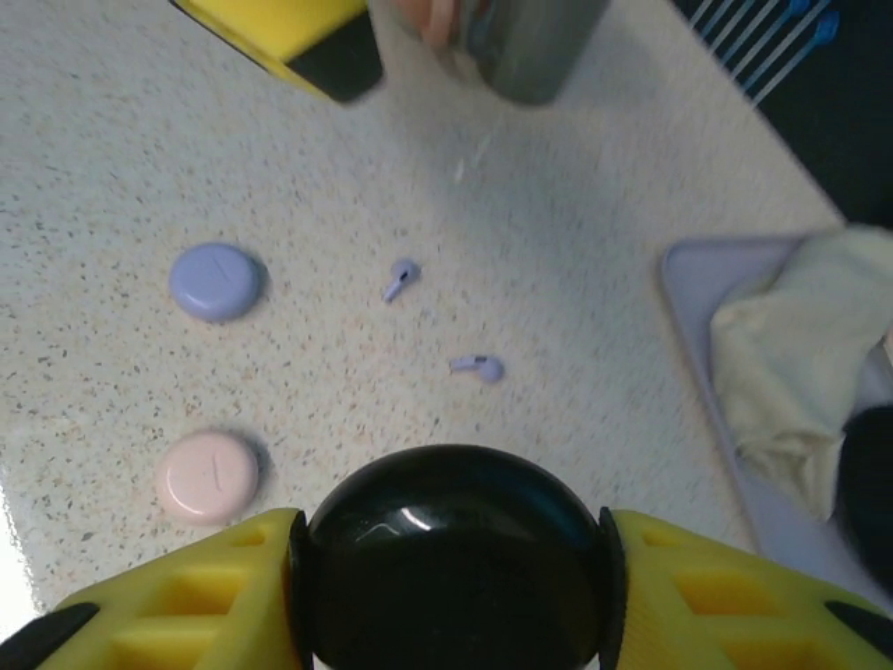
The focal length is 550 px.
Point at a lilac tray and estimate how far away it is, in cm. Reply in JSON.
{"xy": [699, 268], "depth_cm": 43.4}
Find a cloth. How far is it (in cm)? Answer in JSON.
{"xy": [791, 338], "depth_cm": 39.9}
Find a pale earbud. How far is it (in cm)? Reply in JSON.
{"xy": [489, 366], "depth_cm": 35.1}
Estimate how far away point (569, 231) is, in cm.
42.2
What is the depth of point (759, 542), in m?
0.352
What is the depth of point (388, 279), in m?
0.368
